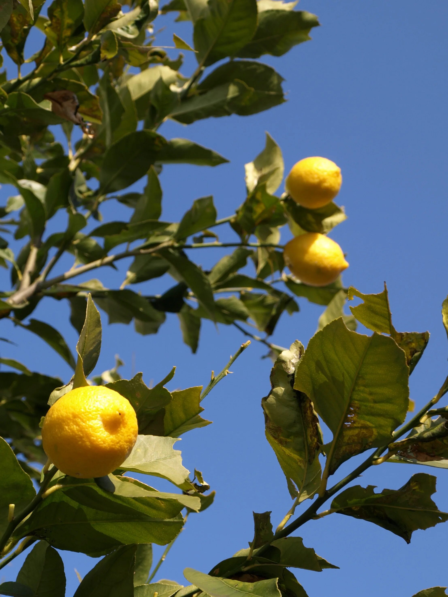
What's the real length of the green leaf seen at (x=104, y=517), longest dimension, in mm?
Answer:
124 mm
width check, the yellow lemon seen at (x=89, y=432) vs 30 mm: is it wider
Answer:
yes
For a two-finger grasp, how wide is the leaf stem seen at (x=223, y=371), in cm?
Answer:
0.4 cm
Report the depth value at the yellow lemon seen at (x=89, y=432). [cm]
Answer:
56.2 cm
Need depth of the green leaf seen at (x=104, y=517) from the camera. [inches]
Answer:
23.7 in
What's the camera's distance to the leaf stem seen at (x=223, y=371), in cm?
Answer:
59.8 cm
